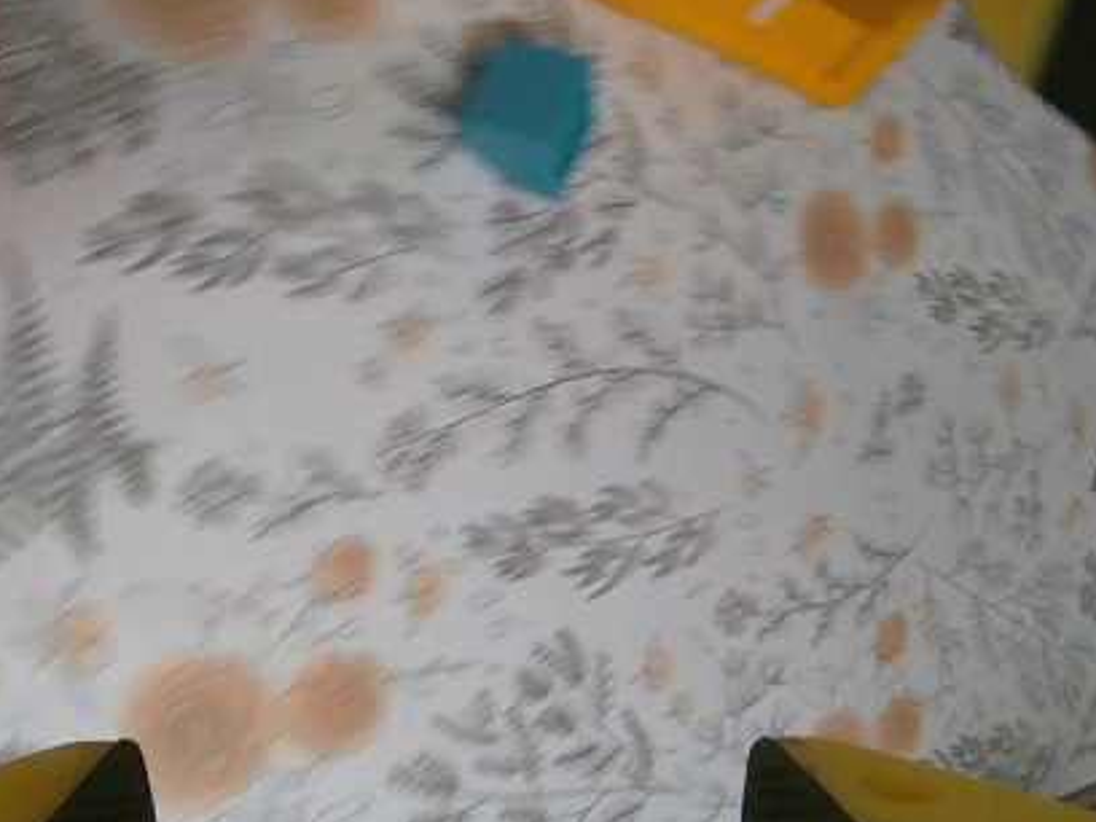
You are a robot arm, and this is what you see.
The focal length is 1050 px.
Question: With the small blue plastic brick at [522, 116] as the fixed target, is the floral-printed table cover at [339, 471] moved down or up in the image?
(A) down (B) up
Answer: (B)

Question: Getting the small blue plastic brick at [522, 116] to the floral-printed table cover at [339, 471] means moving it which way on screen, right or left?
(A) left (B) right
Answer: (A)

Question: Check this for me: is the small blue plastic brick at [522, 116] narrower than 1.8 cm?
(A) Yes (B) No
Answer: (B)

